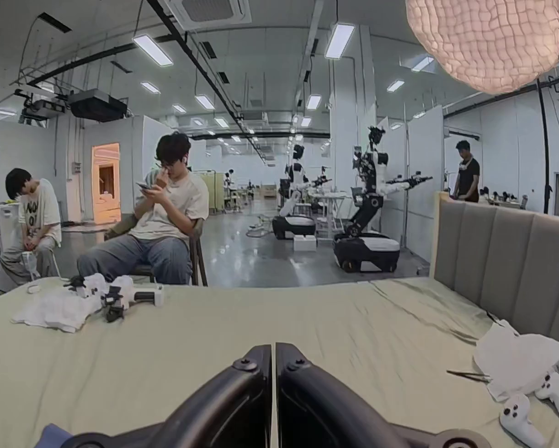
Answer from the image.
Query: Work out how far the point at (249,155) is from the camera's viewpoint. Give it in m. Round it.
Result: 7.5 metres.
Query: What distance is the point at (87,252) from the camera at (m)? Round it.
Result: 1.1 metres.
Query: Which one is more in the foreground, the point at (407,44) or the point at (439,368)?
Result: The point at (439,368).
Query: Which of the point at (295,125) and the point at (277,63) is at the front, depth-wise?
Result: The point at (277,63).
